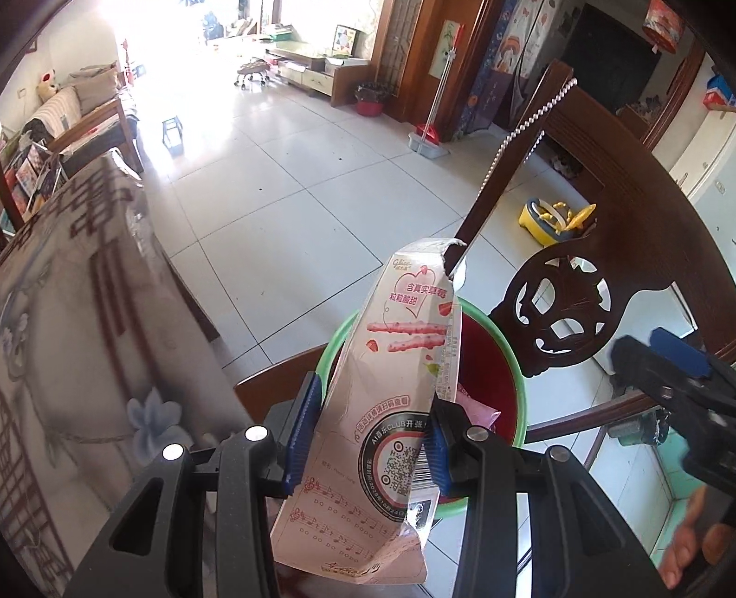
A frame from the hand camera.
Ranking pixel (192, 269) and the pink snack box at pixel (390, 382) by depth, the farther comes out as pixel (192, 269).
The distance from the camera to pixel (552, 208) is 1.42 m.
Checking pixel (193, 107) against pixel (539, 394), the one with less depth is pixel (539, 394).
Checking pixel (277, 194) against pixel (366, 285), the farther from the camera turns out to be pixel (277, 194).
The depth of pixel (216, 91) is 2.06 m.
